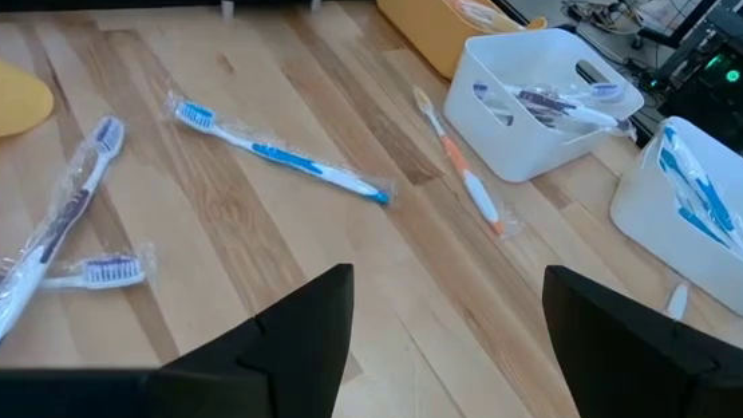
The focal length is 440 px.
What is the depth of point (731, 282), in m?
0.421
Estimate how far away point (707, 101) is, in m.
2.570
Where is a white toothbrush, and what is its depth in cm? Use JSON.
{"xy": [26, 275], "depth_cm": 23.5}
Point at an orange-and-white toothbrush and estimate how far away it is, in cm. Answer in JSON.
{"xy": [475, 186], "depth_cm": 41.3}
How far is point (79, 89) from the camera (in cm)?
33.9
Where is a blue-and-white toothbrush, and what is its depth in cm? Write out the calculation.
Location: (196, 114)
Edges: (175, 107), (387, 203)
Apparent size = √((387 - 175)² + (203 - 107)²) = 233 px
Real size ≈ 18.4 cm
Depth = focal length · real size / apparent size = 440 · 18.4 / 233 = 34.7 cm
